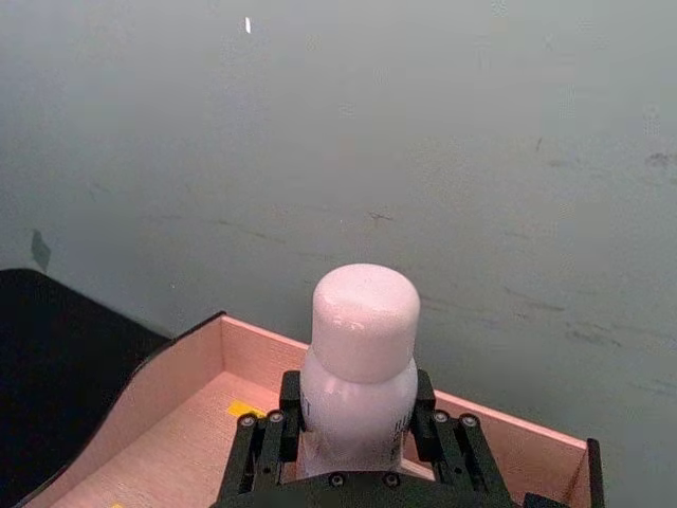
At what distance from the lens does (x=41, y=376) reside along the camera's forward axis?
46.8 centimetres

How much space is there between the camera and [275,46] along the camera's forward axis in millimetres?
333

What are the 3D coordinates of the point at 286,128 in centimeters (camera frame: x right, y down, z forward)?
(-4.2, -10.6, 35.2)

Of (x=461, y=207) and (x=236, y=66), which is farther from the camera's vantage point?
(x=236, y=66)

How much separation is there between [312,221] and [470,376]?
184 millimetres

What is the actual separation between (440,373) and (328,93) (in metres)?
0.244

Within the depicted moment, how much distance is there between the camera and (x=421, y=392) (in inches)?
5.79

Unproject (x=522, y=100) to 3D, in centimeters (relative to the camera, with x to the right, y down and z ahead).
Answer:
(11.4, -9.5, 25.4)

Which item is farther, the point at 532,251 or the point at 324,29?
the point at 324,29

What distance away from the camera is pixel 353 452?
0.447ft

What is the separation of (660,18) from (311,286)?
0.991ft

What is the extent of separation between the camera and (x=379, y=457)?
0.139 meters

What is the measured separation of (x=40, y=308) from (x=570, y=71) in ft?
2.292

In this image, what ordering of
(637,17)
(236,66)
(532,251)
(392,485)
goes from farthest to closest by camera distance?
(236,66) → (532,251) → (637,17) → (392,485)

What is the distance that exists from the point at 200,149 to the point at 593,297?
362 millimetres

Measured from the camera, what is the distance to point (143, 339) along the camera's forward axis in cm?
54.2

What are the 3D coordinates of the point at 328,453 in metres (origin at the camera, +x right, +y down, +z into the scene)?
(-0.003, 0.067, 0.140)

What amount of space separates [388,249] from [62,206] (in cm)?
51.7

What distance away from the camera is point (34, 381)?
1.510ft

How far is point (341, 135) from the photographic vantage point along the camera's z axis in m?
0.327

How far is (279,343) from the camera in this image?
1.041ft

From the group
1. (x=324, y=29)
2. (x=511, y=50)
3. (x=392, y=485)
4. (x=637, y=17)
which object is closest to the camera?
(x=392, y=485)

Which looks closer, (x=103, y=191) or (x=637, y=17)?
(x=637, y=17)
